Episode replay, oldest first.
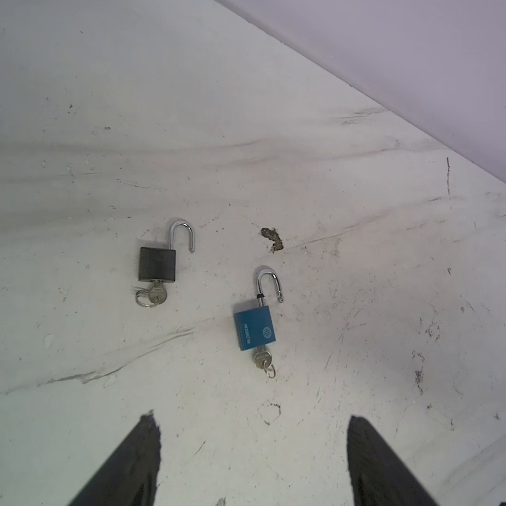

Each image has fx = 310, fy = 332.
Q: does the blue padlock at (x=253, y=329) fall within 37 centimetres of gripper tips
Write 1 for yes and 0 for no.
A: 1
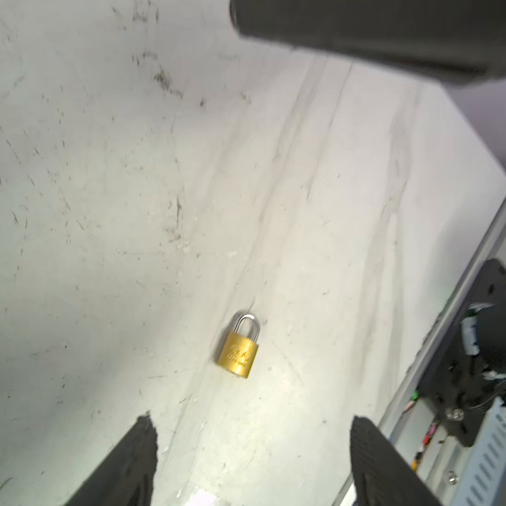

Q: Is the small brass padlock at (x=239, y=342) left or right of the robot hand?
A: left
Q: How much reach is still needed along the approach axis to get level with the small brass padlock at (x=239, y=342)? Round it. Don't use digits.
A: eleven centimetres
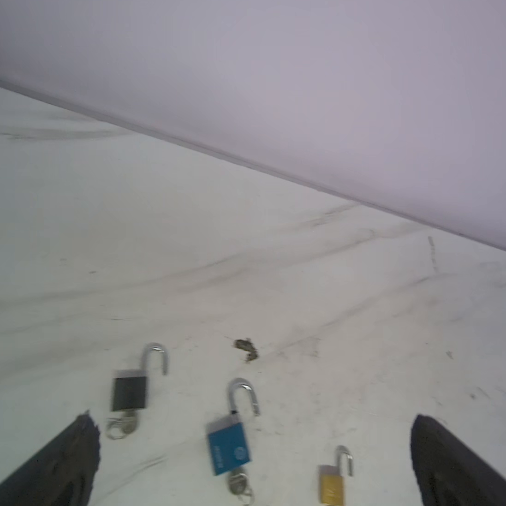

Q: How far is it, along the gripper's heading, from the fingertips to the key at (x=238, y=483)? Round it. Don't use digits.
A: twelve centimetres
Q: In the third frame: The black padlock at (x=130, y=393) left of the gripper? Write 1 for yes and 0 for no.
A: 1
